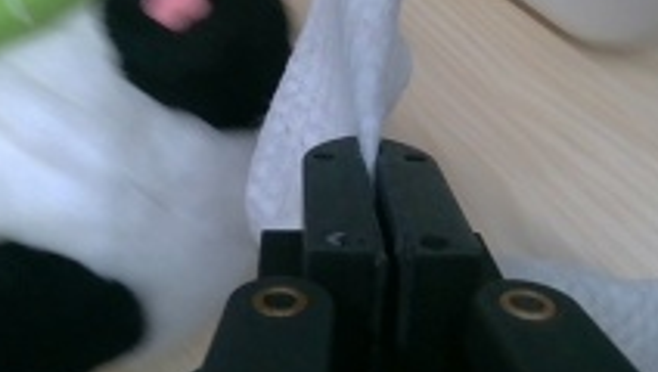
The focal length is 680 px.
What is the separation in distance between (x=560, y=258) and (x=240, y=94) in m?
0.152

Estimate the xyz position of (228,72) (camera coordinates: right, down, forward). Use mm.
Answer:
(-27, -30, 176)

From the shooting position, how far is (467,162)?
0.283 m

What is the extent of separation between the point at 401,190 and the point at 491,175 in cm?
19.8

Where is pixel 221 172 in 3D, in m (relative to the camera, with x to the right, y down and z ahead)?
(-0.031, -0.004, 0.193)

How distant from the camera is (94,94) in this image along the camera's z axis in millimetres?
176

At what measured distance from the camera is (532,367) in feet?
0.204

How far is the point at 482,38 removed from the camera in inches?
11.86

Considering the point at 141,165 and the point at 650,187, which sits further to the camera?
the point at 650,187

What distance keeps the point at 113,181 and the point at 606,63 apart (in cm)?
22.1

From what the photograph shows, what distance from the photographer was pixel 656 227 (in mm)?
273

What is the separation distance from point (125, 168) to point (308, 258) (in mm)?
111

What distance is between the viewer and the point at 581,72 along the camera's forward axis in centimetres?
29.5

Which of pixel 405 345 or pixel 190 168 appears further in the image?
pixel 190 168

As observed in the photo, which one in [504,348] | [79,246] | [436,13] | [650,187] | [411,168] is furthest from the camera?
[436,13]

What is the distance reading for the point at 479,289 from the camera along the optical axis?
0.075 m

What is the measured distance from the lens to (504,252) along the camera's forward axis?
0.887 ft
